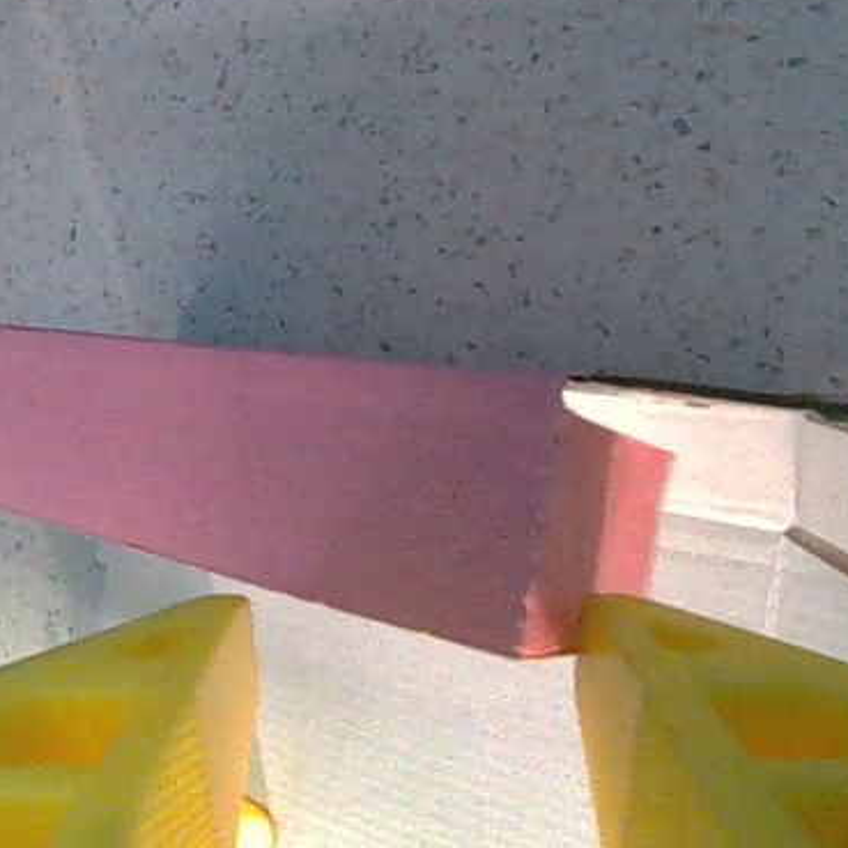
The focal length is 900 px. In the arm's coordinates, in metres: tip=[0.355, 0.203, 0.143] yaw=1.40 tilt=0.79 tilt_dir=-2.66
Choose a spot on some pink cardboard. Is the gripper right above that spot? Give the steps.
Pink cardboard: pixel (421, 497)
Going straight down, the gripper lands at: (414, 639)
Error right in the image ~ 0.002 m
Error up in the image ~ 0.014 m
Image right, in the arm's axes = (cos(yaw), sin(yaw)) = (cos(1.40), sin(1.40)) = (0.170, 0.985)
Image up, in the arm's axes = (-sin(yaw), cos(yaw)) = (-0.985, 0.170)
Move = error right * image right + error up * image up = 0.002 * (0.170, 0.985) + 0.014 * (-0.985, 0.170) = (-0.013, 0.004) m
Target = tip + move = (0.355, 0.203) + (-0.013, 0.004) = (0.342, 0.207) m
Distance to move = sqrt((-0.013)**2 + 0.004**2) = 0.014 m
Lined up (within 0.02 m)? 0.014 < 0.02, so yes
